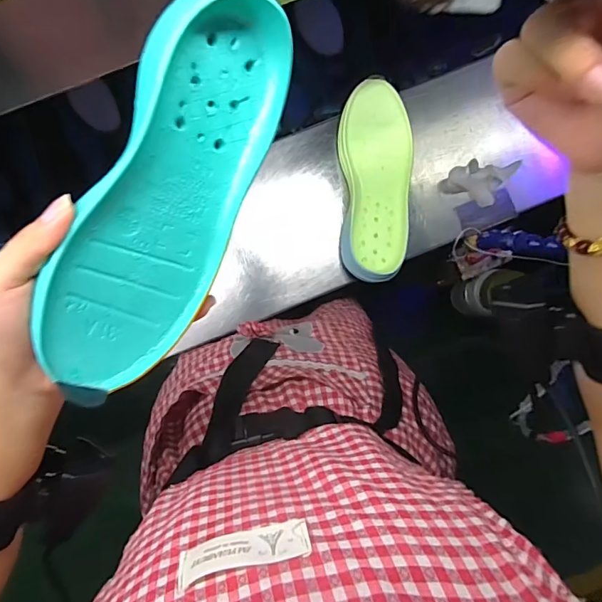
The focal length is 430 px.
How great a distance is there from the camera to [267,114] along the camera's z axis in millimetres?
226

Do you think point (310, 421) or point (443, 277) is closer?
point (310, 421)

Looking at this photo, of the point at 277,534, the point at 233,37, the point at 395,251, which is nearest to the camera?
the point at 233,37

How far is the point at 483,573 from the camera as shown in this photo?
0.208 metres

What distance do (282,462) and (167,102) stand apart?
245 mm

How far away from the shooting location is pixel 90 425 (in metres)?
0.554

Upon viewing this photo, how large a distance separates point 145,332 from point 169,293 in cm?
2.6

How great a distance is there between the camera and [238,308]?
0.619m

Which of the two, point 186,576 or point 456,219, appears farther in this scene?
point 456,219

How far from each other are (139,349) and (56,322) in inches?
1.88

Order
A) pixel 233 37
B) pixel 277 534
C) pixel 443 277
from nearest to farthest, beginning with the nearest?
pixel 233 37
pixel 277 534
pixel 443 277

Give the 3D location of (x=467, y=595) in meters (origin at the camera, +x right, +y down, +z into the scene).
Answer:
(0.065, 0.119, 0.199)

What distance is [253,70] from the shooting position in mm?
221

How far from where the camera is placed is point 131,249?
221 millimetres

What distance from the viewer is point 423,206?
66.9 cm

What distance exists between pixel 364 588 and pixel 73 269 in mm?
195

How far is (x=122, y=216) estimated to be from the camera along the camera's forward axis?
21.1cm

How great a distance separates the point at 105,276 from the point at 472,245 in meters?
0.572

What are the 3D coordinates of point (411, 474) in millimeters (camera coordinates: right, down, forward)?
(66, 107, 296)

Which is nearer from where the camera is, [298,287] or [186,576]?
[186,576]

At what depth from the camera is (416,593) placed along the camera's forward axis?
19.9 centimetres

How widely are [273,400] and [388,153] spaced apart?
408mm

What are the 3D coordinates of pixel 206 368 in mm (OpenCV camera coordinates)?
(-110, 73, 482)
